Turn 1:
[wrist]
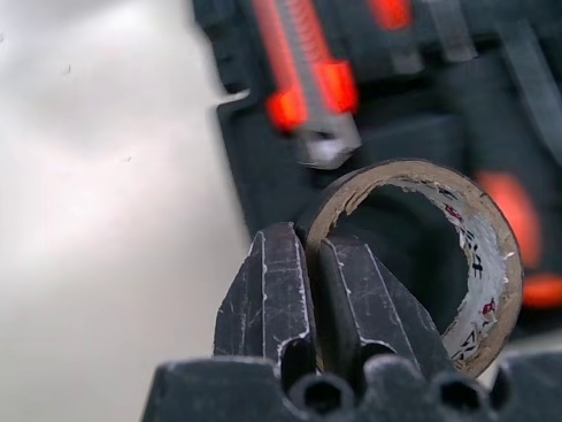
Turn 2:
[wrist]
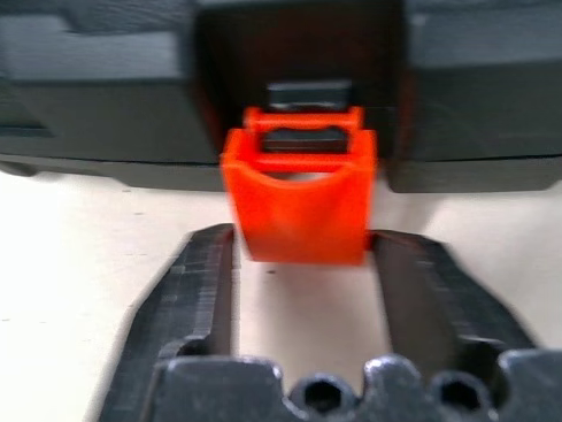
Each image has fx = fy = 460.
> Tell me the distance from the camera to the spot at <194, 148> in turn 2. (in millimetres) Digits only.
95
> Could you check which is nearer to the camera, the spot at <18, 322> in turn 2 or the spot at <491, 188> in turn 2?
spot at <491, 188> in turn 2
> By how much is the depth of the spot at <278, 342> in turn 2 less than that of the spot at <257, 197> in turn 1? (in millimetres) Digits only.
37
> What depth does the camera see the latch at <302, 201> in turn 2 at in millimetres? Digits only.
89
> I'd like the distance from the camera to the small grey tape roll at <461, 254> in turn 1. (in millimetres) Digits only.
120
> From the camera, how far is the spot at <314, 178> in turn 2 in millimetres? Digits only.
91
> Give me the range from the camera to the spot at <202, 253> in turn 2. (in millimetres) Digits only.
83
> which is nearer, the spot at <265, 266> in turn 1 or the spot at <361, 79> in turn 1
spot at <265, 266> in turn 1
